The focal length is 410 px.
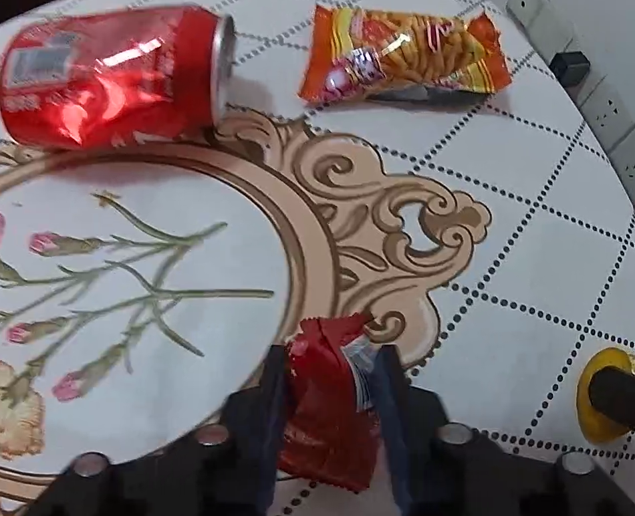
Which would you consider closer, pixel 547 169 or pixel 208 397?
pixel 208 397

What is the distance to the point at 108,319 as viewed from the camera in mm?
154

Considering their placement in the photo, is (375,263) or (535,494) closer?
(535,494)

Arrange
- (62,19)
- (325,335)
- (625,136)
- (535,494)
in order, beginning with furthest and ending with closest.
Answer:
(625,136) → (62,19) → (325,335) → (535,494)

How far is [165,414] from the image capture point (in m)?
0.142

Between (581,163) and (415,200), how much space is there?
11.7cm

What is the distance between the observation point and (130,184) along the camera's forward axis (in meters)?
0.178

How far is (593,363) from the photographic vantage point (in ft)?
0.503

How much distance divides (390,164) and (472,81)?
0.069 metres

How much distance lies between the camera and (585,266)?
0.177 meters

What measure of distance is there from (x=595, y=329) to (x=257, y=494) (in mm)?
176

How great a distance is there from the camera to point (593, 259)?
179mm

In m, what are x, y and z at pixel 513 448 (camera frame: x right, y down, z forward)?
(0.081, 0.081, 0.144)

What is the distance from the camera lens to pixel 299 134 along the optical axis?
0.193 meters

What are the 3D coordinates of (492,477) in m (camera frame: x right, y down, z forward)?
(0.033, 0.043, 0.066)

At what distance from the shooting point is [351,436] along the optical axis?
4.76 inches

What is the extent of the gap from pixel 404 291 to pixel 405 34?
0.134 metres

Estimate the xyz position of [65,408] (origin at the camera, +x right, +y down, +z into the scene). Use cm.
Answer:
(-10.4, 6.2, 13.8)

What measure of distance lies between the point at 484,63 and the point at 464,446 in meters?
0.196

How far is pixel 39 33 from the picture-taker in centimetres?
13.8

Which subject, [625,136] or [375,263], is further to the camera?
[625,136]

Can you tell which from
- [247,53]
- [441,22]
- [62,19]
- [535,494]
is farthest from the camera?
[247,53]

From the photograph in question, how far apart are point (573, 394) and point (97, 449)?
20.6 cm
